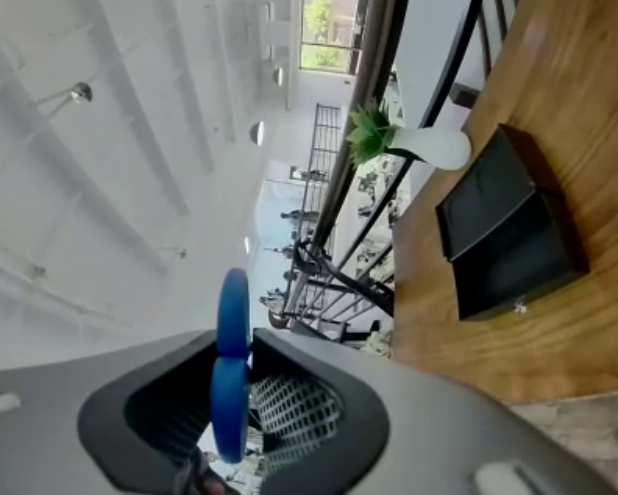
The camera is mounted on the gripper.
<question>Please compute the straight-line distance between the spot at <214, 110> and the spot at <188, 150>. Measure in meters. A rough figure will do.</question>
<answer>1.3</answer>
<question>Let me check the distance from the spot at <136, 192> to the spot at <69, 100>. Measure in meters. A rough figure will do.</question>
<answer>2.3</answer>
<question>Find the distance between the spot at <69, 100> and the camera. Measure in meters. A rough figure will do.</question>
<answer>1.0</answer>
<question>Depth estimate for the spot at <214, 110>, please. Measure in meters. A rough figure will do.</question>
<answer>4.8</answer>
